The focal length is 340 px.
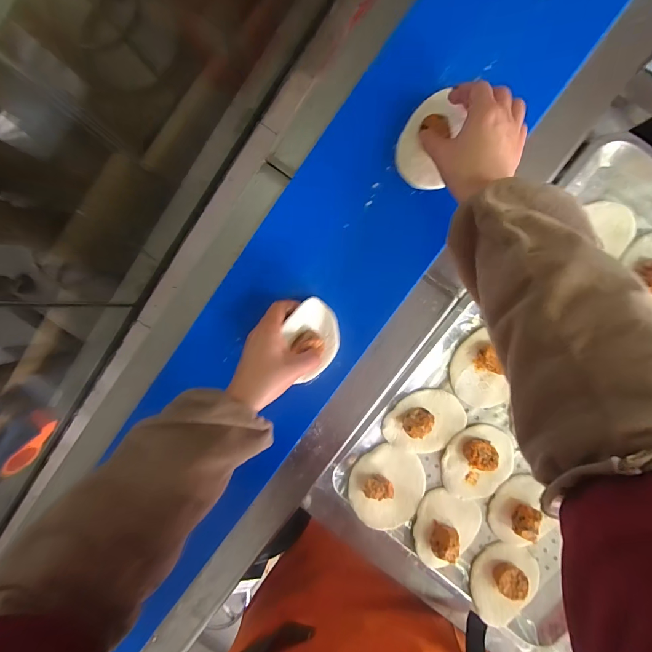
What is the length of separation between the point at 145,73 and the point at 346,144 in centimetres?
104.0

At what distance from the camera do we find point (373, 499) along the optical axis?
0.461 m

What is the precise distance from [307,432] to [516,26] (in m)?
0.527

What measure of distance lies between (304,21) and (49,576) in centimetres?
104.6

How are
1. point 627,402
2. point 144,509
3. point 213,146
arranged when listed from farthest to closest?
1. point 213,146
2. point 144,509
3. point 627,402

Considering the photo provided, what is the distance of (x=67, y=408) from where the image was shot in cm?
86.9

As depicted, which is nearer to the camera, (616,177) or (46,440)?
(616,177)

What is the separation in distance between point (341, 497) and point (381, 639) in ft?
0.496

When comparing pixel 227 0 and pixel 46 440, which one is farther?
pixel 227 0

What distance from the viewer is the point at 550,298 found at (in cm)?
23.3

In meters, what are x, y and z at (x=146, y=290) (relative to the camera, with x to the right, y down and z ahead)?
(-0.456, -0.090, 0.871)

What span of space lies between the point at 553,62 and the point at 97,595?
652 millimetres

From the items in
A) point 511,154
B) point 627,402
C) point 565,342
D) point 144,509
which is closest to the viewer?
point 627,402

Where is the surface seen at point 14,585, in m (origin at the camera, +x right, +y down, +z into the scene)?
(-0.213, 0.177, 0.235)

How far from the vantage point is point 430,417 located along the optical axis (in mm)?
445

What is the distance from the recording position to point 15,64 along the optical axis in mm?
1038

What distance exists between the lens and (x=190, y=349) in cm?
44.4

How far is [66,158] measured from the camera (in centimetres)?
131.8

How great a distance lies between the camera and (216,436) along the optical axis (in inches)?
11.78

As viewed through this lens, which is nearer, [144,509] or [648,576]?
[648,576]

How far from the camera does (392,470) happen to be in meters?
0.469

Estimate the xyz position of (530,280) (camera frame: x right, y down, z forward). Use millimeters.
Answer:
(147, -32, 246)

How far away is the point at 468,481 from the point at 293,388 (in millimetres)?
271
